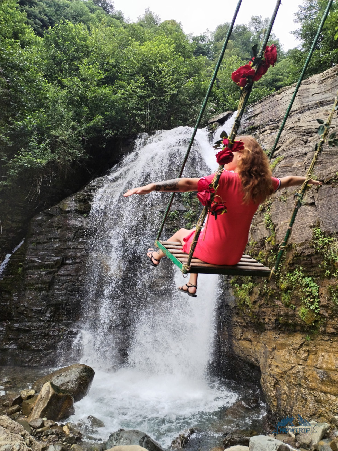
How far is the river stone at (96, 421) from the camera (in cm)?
490.2
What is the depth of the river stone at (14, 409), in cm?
516.4
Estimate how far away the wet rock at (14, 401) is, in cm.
535.9
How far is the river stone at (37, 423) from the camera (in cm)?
459.8
